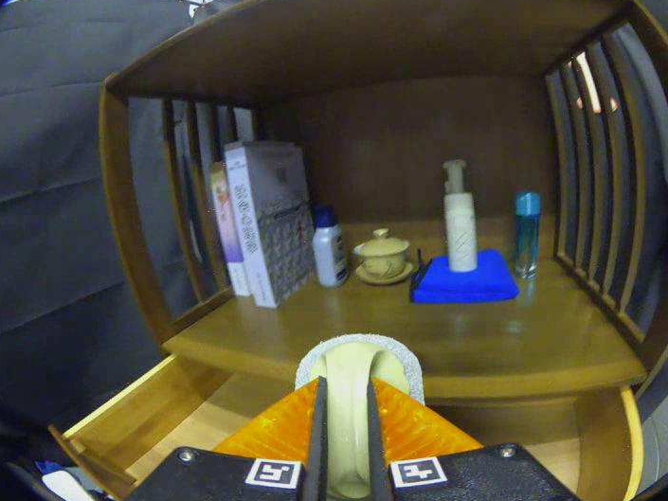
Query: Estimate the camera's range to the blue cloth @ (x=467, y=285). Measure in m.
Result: around 0.365 m
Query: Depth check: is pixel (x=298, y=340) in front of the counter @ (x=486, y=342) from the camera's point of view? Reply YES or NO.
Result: NO
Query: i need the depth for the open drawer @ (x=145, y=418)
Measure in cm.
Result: around 27.4 cm
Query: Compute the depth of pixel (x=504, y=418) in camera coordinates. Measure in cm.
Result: around 27.2 cm
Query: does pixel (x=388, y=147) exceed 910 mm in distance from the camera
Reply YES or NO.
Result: NO
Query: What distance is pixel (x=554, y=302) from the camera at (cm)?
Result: around 30.6 cm
